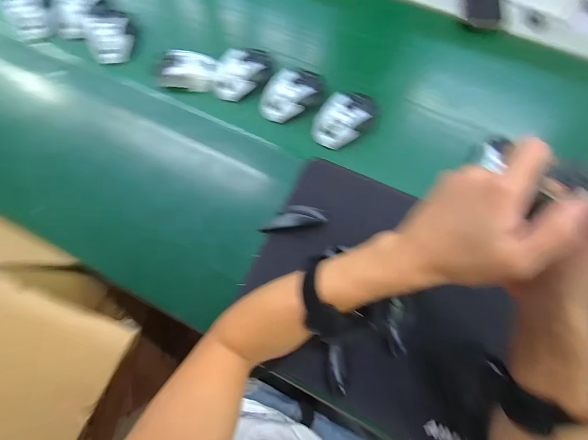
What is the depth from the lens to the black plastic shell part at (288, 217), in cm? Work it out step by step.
Opposite edges: (259, 229), (327, 220)
Actual size across the line of sight ≈ 10.2 cm
Size in pixels = √((327 − 259)² + (229 − 220)²) = 69 px
Focal length ≈ 270 px
Depth = focal length × actual size / size in pixels = 270 × 10.2 / 69 = 39.9 cm
